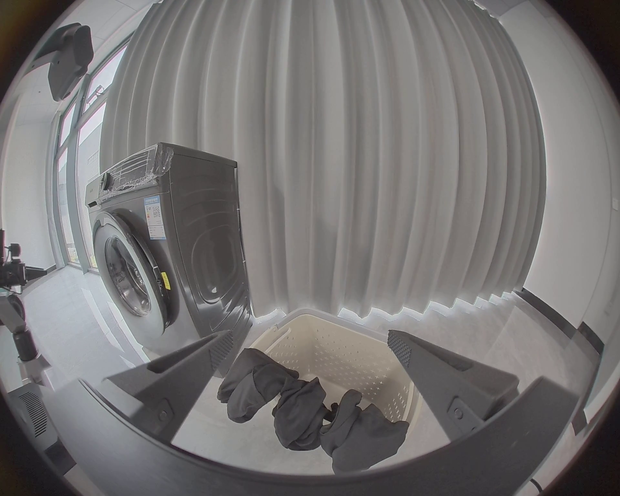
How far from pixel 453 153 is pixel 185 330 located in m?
1.330

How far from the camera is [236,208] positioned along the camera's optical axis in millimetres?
691

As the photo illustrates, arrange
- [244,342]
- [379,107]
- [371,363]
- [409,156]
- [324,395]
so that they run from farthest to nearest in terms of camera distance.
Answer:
[244,342], [409,156], [379,107], [371,363], [324,395]

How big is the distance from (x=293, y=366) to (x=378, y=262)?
59.2 cm

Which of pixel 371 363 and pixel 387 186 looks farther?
pixel 387 186

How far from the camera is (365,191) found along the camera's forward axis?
0.724m

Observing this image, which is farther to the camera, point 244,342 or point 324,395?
point 244,342

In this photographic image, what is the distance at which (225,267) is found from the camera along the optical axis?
0.615m

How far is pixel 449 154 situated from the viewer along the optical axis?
0.605m

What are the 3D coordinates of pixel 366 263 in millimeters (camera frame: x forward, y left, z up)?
(813, -279, -78)

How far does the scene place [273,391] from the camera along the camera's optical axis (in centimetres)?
25.6

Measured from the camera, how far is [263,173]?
0.735 m

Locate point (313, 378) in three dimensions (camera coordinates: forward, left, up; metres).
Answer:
(0.566, -0.012, -0.518)

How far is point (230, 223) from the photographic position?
2.122ft

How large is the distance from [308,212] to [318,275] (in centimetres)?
33.4

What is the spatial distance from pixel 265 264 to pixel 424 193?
0.863m

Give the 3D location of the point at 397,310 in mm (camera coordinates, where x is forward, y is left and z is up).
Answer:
(899, -515, -372)

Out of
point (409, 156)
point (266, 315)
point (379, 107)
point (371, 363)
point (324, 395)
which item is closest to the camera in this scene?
point (324, 395)

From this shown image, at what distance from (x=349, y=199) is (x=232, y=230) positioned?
0.519 meters

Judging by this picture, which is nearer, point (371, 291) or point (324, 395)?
point (324, 395)

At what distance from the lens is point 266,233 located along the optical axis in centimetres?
82.8

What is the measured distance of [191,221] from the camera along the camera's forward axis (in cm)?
41.8

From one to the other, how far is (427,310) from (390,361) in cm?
78.5
